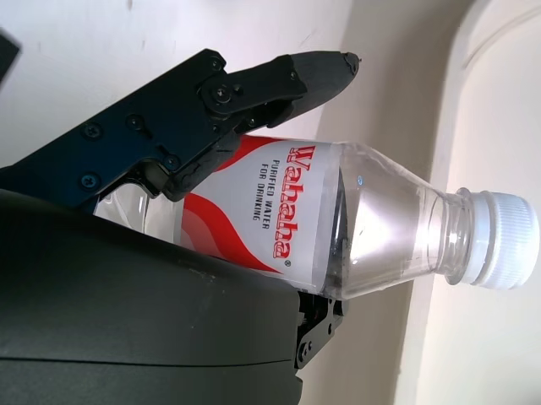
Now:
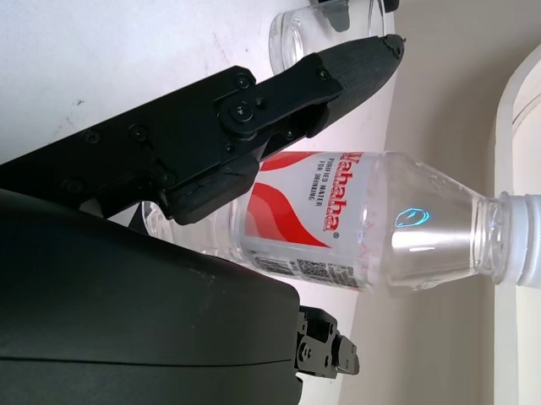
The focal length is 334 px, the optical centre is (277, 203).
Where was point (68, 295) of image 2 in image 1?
on the gripper
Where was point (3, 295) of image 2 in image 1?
on the gripper
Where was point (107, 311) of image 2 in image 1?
on the gripper
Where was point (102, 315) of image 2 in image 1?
on the gripper
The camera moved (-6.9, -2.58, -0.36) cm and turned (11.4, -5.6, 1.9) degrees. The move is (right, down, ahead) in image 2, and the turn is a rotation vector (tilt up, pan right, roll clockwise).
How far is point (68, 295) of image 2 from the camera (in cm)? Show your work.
In image 1: it moves with the camera, so can't triangulate
Depth ≈ 5.1 cm
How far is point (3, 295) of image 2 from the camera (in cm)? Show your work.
In image 1: it moves with the camera, so can't triangulate
Depth ≈ 4.5 cm
